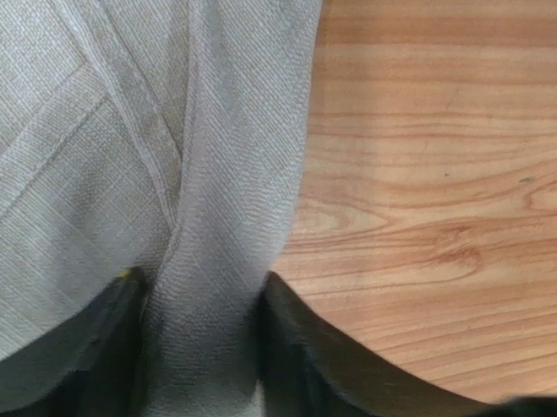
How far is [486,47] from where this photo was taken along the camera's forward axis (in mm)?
172

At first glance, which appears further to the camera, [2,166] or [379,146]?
[379,146]

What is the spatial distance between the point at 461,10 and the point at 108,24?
0.330 ft

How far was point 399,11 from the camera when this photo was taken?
0.16 metres

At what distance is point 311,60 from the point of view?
0.474ft

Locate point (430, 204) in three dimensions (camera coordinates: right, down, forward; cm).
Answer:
(4.5, -0.1, 17.5)

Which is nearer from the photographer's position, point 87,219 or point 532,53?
point 87,219

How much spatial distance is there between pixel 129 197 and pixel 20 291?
3.9cm

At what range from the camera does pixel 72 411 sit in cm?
6.7

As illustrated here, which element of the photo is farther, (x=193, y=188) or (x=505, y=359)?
(x=505, y=359)

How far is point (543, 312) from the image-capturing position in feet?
0.64

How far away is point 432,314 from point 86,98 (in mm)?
124

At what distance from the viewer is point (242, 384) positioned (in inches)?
5.70

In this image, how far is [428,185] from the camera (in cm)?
17.4

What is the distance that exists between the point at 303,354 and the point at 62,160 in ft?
0.28

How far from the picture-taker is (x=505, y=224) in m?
0.18

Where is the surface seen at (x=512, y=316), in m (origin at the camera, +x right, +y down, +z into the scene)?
(0.076, 0.036, 0.192)

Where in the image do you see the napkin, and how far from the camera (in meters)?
(34, 111), 0.134 meters
